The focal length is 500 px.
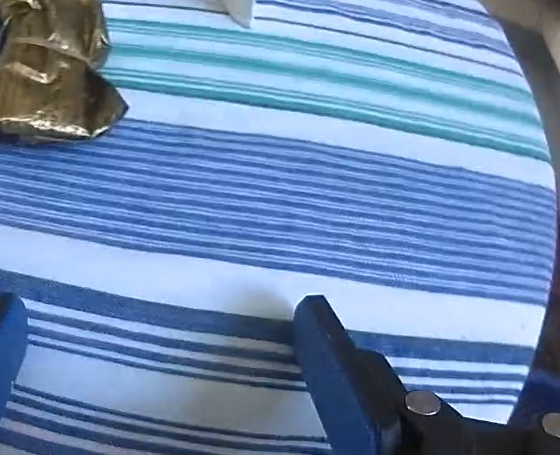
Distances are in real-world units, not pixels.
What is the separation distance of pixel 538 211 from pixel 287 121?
10.2cm

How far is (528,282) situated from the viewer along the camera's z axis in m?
0.149

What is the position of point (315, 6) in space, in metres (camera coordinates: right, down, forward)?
(0.021, -0.103, 0.220)

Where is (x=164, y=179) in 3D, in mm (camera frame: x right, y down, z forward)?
(-35, -14, 145)

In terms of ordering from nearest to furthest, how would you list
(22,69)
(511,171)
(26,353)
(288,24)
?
1. (26,353)
2. (22,69)
3. (511,171)
4. (288,24)

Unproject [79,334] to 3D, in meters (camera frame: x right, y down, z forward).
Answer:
(-0.048, 0.027, 0.112)

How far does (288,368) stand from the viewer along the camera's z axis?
0.392ft

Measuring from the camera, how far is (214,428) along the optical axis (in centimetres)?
10.7

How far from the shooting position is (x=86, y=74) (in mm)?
141

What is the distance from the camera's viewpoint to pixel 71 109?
13.4 cm

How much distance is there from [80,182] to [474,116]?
0.511 feet

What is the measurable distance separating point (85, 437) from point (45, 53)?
114 millimetres

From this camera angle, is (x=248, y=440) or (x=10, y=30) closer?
(x=248, y=440)

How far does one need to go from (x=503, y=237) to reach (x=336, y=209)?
61 mm

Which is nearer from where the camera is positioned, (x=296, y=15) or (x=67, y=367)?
(x=67, y=367)

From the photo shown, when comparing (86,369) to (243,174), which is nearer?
(86,369)

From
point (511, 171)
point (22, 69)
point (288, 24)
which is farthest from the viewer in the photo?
point (288, 24)

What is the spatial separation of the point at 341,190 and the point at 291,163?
0.018m

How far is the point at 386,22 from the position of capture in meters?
0.225

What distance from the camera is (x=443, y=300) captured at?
0.458 feet

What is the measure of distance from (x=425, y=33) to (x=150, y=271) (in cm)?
18.1

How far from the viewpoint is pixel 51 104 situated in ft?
0.429

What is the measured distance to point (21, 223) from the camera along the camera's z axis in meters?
0.126
